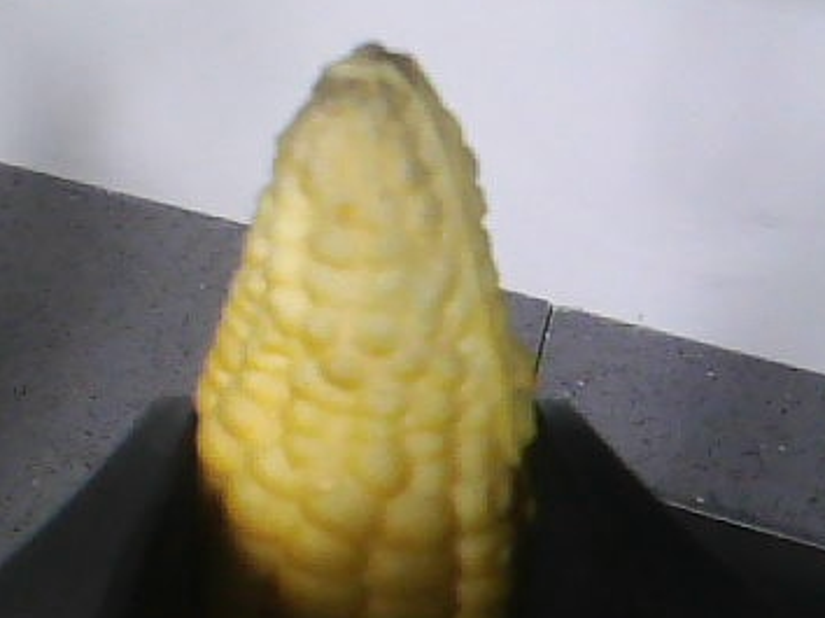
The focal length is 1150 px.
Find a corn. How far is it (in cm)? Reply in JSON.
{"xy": [364, 390], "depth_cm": 9.6}
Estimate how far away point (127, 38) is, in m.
0.611
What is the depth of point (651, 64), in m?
0.517
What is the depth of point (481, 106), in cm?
56.6
